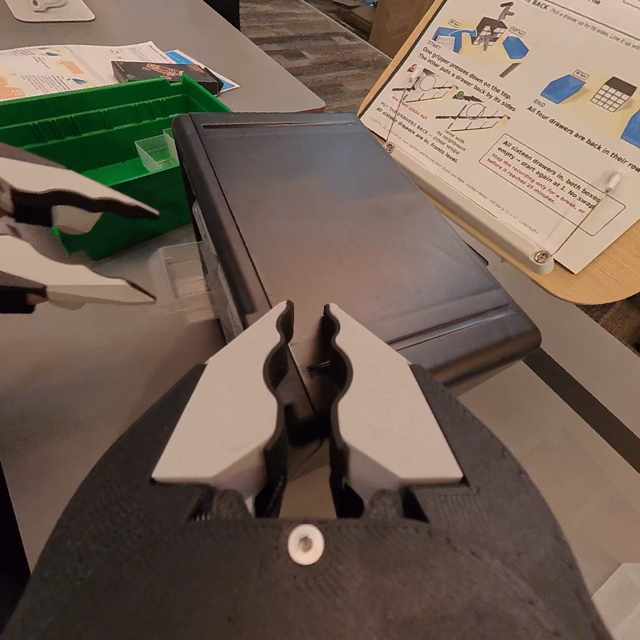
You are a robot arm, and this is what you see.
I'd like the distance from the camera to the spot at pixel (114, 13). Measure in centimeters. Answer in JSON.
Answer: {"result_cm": 82.5}
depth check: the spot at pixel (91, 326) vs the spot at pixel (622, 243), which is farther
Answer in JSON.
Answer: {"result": "spot at pixel (91, 326)"}
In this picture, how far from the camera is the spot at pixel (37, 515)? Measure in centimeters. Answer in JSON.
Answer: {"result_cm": 24.8}
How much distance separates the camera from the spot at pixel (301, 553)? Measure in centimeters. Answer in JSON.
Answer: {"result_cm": 4.9}
